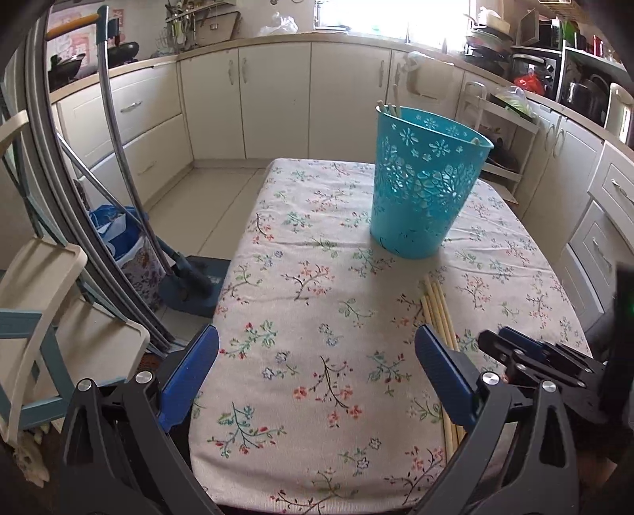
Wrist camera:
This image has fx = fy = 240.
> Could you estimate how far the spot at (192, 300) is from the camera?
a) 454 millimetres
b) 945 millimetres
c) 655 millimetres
c) 655 millimetres
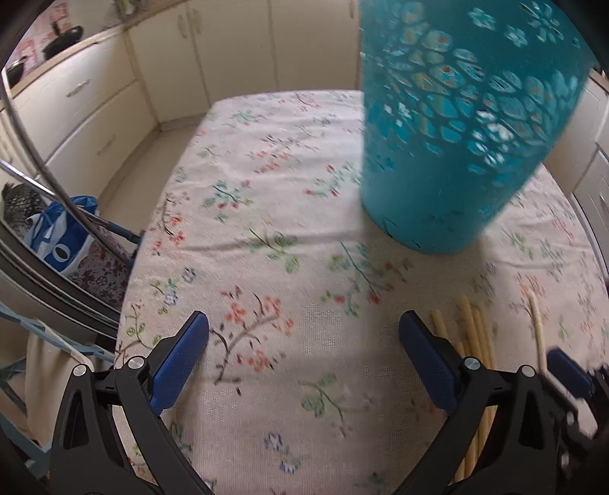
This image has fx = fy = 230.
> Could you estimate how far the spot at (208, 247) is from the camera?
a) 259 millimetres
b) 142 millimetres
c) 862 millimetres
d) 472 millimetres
b) 142 millimetres
